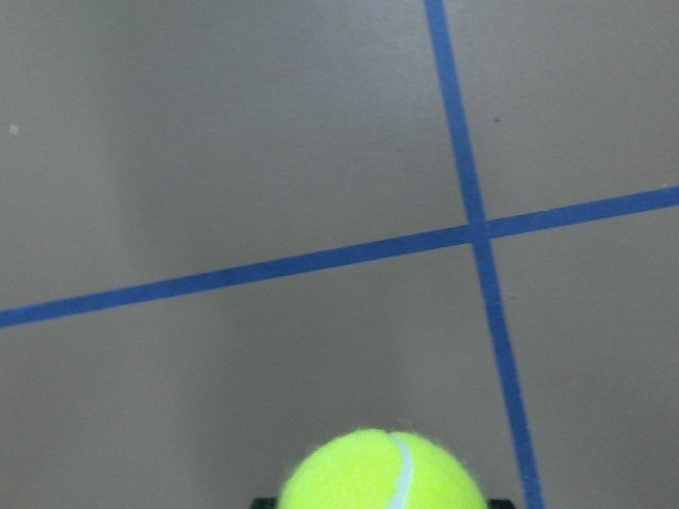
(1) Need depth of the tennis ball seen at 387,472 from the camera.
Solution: approx. 13.1 cm
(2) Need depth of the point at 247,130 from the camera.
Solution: approx. 27.8 cm
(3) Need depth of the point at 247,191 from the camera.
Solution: approx. 27.8 cm
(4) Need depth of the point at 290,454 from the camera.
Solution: approx. 27.8 cm
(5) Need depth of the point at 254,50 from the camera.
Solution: approx. 27.7 cm
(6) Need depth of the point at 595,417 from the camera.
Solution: approx. 26.3 cm
